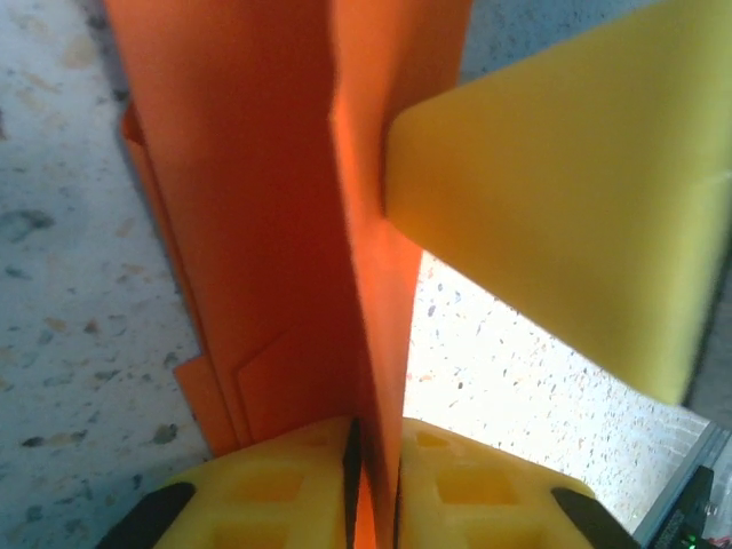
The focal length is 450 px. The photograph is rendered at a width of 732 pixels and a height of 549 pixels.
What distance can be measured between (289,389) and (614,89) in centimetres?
6.6

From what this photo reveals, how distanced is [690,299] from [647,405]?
0.843ft

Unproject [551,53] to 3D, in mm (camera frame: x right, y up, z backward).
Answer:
(18, 21, -42)

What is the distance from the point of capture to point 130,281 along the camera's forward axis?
0.06 meters

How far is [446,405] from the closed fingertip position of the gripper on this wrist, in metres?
0.03

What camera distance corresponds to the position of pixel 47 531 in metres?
0.06

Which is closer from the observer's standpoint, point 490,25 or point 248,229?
point 248,229

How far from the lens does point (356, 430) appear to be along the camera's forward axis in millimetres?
83

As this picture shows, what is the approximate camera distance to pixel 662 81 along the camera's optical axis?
35 mm

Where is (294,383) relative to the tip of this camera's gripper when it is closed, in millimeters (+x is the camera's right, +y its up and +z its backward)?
(-14, 14, 12)

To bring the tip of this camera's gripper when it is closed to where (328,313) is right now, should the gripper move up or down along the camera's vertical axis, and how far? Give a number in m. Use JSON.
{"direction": "up", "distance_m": 0.027}

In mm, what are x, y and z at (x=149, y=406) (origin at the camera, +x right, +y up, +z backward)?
(-33, -20, -67)

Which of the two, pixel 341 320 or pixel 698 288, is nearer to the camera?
pixel 698 288

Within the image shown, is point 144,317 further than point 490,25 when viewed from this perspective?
No

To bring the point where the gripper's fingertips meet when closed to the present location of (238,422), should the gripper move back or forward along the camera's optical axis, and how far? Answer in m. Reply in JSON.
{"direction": "back", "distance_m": 0.017}

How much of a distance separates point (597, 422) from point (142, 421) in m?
0.19

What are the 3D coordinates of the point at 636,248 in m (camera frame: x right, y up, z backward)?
(0.023, 0.002, -0.038)

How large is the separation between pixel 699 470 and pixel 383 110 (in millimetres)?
468

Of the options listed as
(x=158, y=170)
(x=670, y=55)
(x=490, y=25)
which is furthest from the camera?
(x=490, y=25)

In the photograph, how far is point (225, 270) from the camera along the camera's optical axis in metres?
0.07

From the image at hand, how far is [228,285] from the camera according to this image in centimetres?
7.0

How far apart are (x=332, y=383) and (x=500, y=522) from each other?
0.04m

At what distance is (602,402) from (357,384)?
156mm

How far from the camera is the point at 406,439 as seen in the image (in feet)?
0.26

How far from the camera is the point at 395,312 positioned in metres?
0.09

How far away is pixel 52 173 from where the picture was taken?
55 millimetres

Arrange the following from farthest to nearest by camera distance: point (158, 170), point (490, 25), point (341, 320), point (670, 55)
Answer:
1. point (490, 25)
2. point (341, 320)
3. point (158, 170)
4. point (670, 55)
